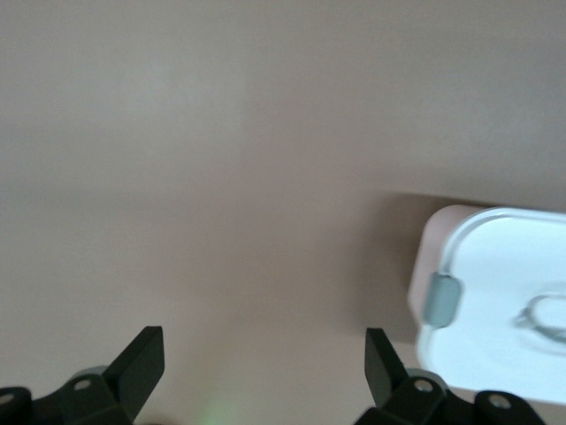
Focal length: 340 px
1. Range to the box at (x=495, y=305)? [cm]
40.2 centimeters
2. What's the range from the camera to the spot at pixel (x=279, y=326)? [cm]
59.4 centimeters
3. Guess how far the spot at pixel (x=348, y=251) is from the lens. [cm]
55.5 centimeters
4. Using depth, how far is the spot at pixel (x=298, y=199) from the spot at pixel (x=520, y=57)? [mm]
369 millimeters
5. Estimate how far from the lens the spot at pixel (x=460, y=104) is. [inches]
19.4 inches
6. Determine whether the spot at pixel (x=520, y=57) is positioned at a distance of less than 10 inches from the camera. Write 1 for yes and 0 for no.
0
